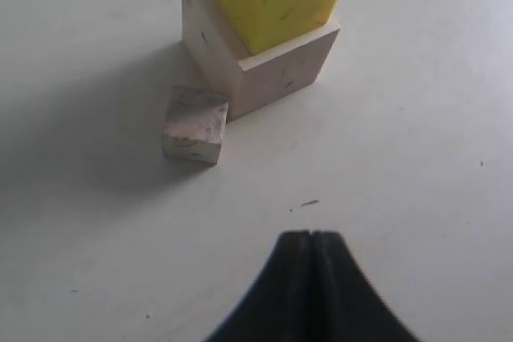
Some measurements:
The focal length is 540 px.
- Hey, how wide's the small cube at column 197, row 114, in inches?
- That'd be about 1.5 in.
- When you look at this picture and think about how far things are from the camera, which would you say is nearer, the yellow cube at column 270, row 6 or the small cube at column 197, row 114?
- The yellow cube.
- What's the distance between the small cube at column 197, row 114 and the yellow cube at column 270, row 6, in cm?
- 10.1 cm
